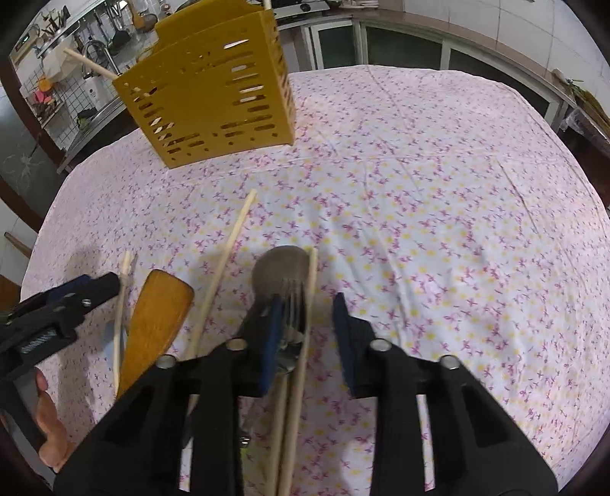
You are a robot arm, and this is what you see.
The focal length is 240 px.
- How far into the scene is the spot at column 390, row 303, counting from the camera?
- 123 millimeters
- Distance of the spot at column 158, row 195 from the lens?
- 206 millimeters
- Does the camera see the metal fork @ column 294, row 305 from a shorter distance than the floral-clothed desk @ column 439, row 191? (yes/no)
- yes
- How far does the camera sit from the spot at column 151, row 161?
- 242 millimeters
- Would the spot at column 171, row 183 be farther from the viewpoint than the spot at column 298, row 411? (yes/no)
- yes
- Along the viewing direction, how far away is the spot at column 240, row 131?
- 197 millimeters
